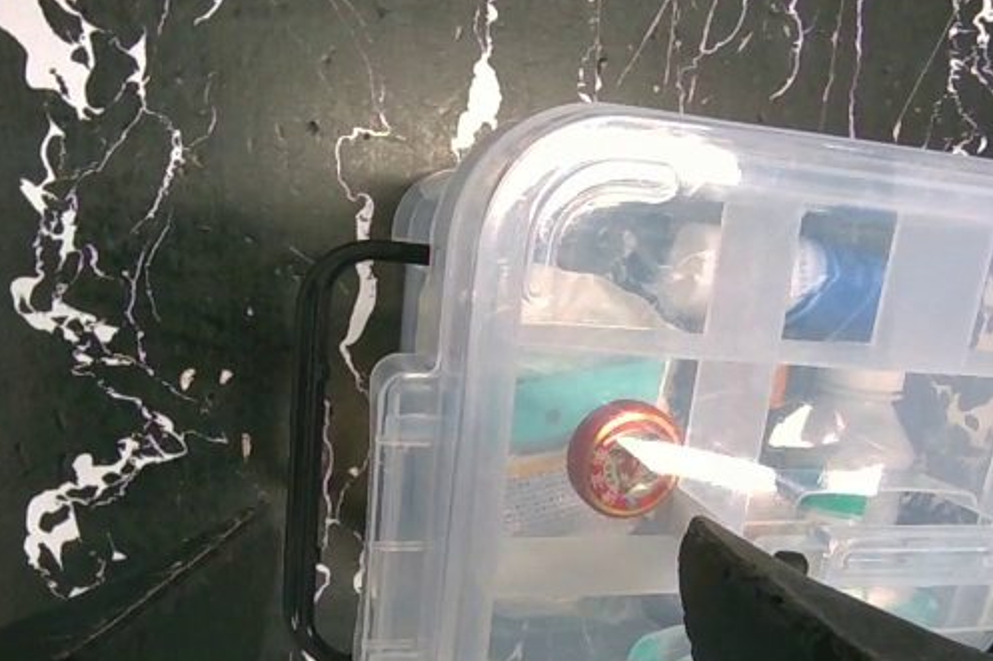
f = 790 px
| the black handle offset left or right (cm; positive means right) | -5.7 |
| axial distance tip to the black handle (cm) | 9.8 |
